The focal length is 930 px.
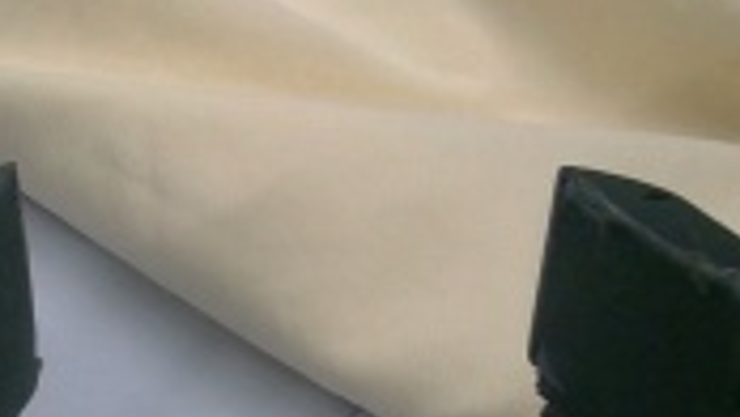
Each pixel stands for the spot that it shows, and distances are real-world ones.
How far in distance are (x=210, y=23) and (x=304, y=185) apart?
1.71 inches

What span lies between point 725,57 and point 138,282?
15.8 centimetres

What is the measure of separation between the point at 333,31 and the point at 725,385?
13.8 centimetres

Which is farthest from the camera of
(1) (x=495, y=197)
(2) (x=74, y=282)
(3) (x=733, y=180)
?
(3) (x=733, y=180)

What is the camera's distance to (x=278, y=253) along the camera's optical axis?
166mm

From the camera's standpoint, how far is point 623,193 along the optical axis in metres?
0.108

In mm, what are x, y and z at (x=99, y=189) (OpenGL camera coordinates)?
(-49, 4, -163)

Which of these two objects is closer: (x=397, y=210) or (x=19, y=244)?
(x=19, y=244)

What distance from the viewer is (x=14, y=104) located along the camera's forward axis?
162mm

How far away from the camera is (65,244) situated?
170mm

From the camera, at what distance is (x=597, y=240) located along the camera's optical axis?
0.104 m

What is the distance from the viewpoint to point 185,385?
0.534ft

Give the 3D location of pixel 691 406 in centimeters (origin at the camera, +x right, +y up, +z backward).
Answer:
(2.9, -1.9, -9.0)

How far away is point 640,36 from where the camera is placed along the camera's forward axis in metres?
0.244

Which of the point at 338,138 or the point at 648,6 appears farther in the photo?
the point at 648,6

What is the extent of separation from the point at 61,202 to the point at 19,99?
0.064 ft

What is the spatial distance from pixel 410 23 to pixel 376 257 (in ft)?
0.252

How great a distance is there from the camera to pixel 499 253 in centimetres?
18.5

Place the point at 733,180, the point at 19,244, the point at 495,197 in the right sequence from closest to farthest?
1. the point at 19,244
2. the point at 495,197
3. the point at 733,180

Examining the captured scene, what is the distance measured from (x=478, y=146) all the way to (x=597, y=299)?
0.097 meters

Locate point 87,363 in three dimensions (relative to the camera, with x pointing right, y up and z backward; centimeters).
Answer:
(-5.0, -2.7, -15.7)

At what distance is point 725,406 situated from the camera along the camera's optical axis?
0.085 metres

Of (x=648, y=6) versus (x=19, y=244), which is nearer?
(x=19, y=244)
